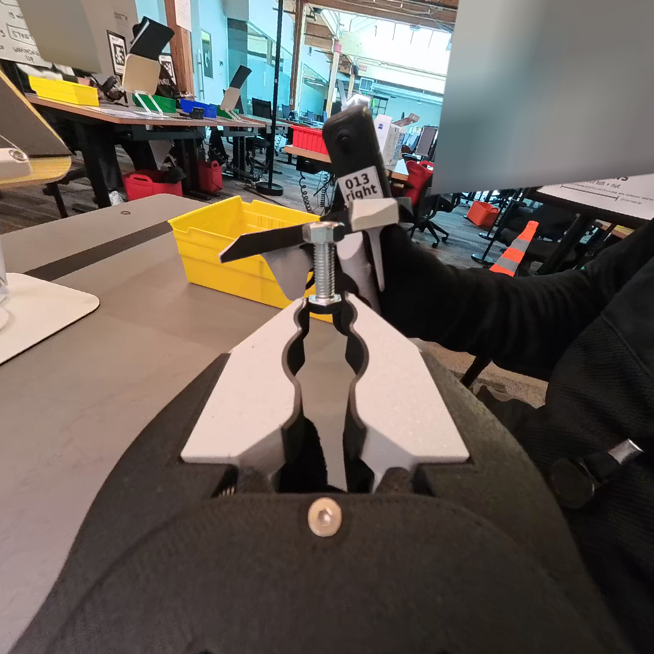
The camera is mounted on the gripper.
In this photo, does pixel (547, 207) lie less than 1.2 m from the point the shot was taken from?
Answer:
No
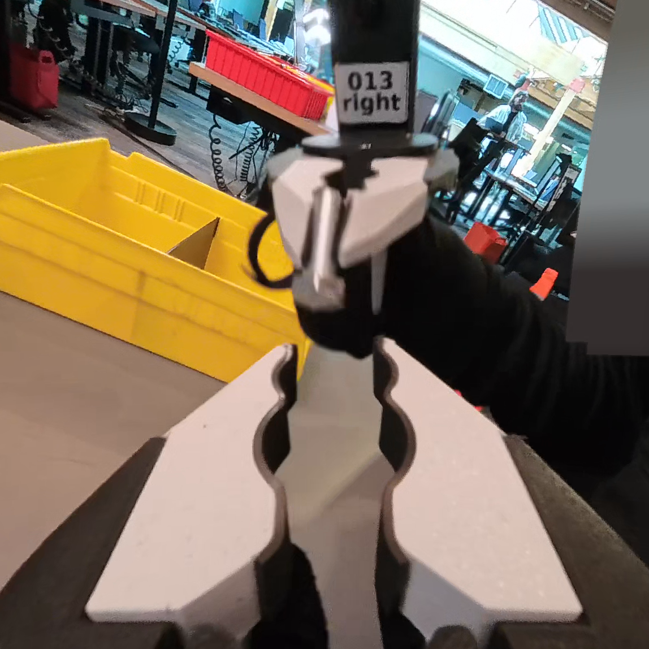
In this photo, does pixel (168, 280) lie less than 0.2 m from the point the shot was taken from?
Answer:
No
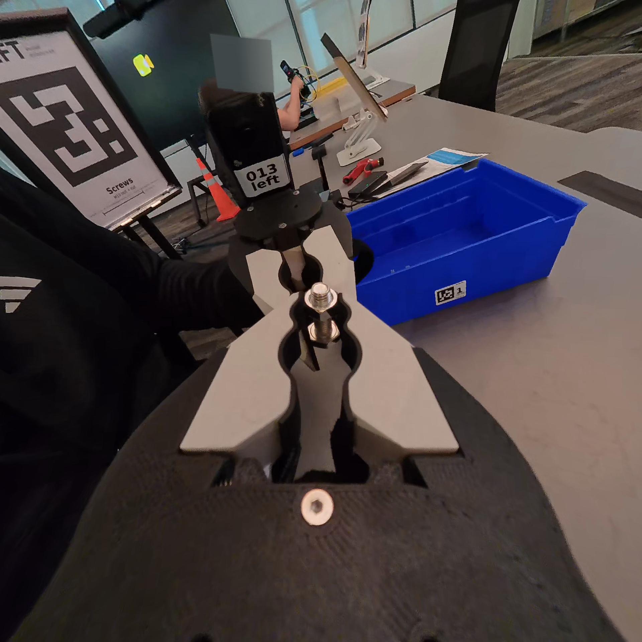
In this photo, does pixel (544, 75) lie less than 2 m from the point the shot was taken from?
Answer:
No
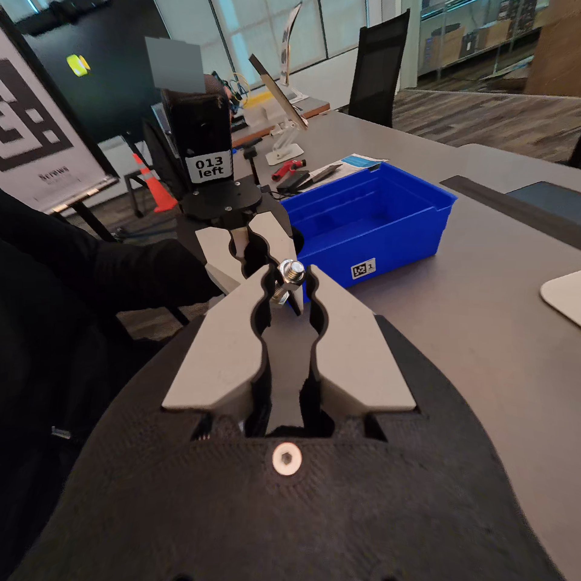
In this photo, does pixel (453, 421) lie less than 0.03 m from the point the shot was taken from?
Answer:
No
